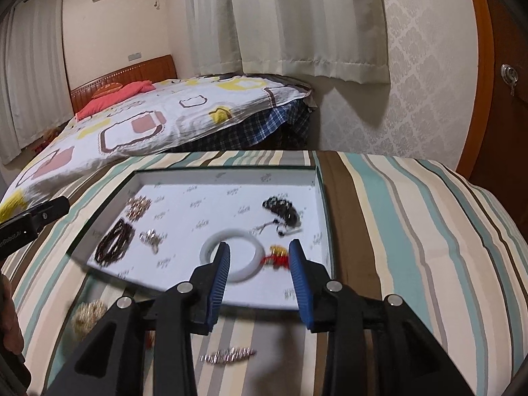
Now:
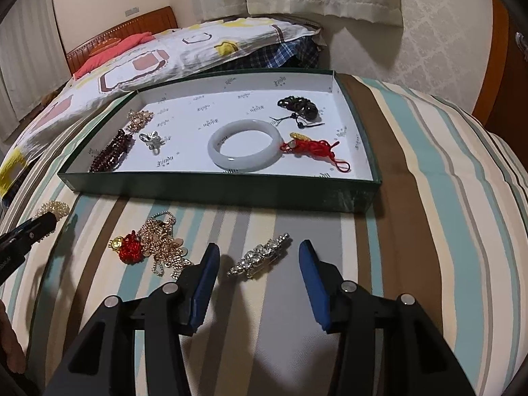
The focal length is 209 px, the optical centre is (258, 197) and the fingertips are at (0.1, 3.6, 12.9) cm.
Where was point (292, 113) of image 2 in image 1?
[275, 219]
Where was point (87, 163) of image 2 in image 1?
[91, 244]
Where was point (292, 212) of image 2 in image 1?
[267, 322]
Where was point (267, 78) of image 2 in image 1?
[255, 174]
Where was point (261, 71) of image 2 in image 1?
[249, 167]
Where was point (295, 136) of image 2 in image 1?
[274, 250]
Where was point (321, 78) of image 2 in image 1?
[305, 174]
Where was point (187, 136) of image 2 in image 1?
[181, 237]
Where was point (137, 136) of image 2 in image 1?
[137, 228]
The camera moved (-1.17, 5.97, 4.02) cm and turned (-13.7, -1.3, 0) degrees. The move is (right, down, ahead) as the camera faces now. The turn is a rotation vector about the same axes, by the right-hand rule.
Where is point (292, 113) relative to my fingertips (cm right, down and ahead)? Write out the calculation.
Same point in image 1: (275, 219)
Lens distortion: too large to triangulate
Depth by eye ~ 22.0 cm
Right of the camera ~ 3.9 cm
Down from the camera ~ -9.4 cm
From the fingertips = (right, down, depth) - fingertips = (3.9, -9.4, 22.0) - (0.1, 3.6, 12.9) = (3.8, -13.0, 9.1) cm
Is that point where the fingertips would close? no
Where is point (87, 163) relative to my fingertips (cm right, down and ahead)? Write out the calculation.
Same point in image 1: (91, 244)
Lens distortion: too large to triangulate
Depth by eye ~ 21.2 cm
Right of the camera ~ -23.6 cm
Down from the camera ~ -4.7 cm
From the fingertips = (right, down, depth) - fingertips = (-23.6, -4.7, 21.2) - (0.1, 3.6, 12.9) = (-23.7, -8.3, 8.3) cm
Is that point where the fingertips would close? no
